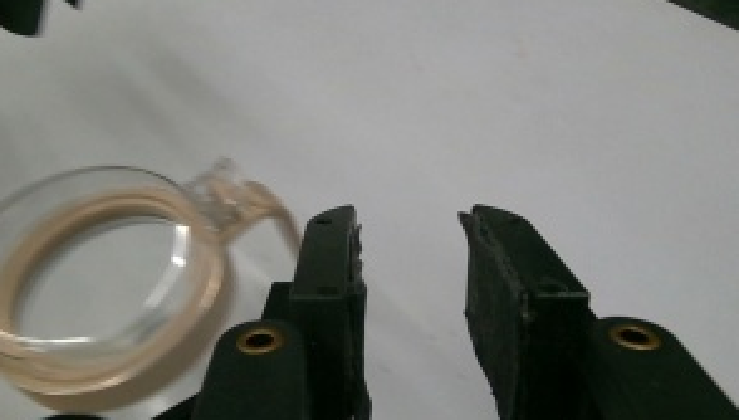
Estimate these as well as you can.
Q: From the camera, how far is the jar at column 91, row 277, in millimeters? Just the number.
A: 289
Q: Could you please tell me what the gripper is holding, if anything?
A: Nothing; its jaws are empty.
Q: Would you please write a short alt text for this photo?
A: Open black gripper above a white surface, near a clear round object
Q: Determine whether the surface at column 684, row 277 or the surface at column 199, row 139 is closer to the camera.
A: surface at column 684, row 277
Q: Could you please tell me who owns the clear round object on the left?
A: I can't tell that from the photo.
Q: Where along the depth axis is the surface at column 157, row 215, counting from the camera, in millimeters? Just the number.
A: 197
